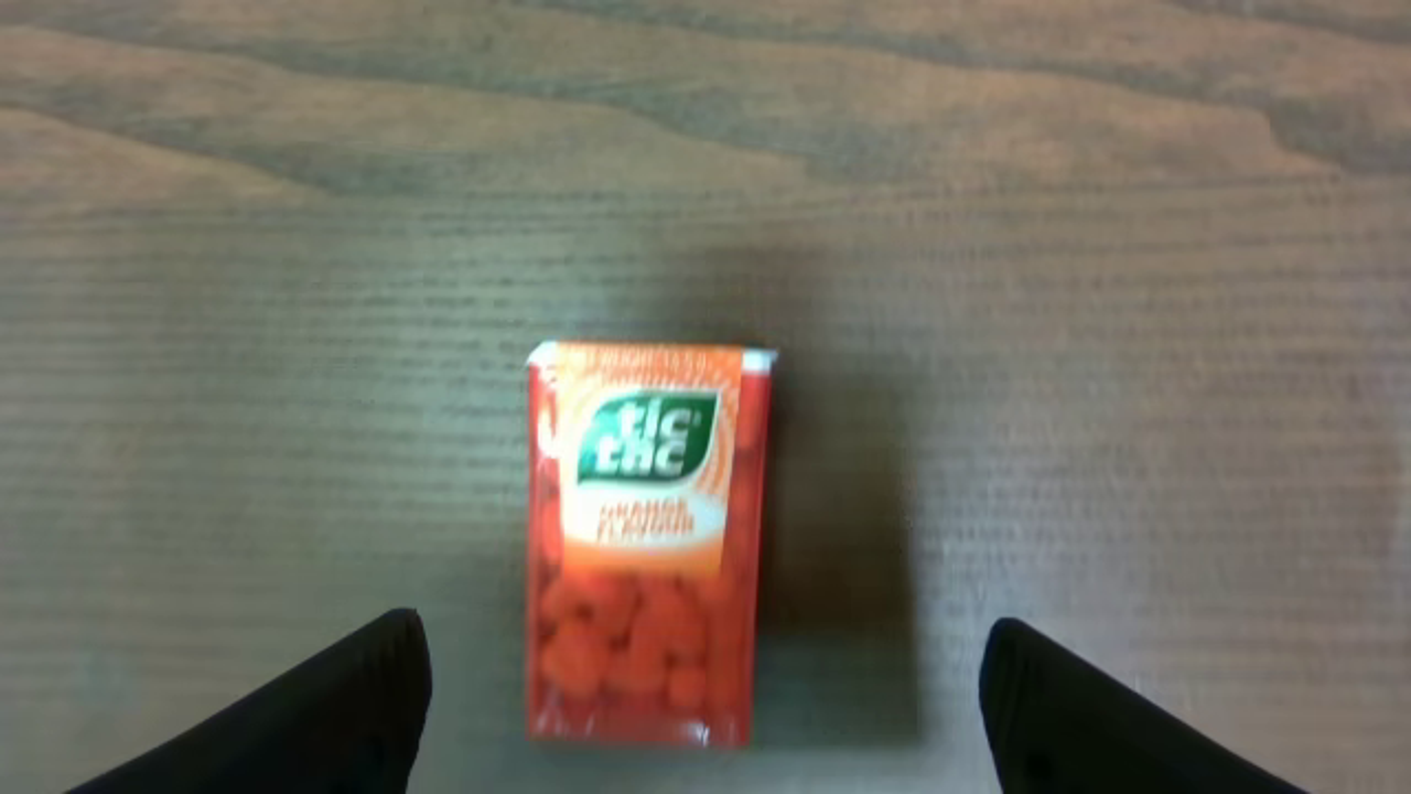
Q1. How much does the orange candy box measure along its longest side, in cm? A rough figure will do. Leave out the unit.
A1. 6

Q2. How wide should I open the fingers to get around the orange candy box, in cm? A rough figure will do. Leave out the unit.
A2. 4

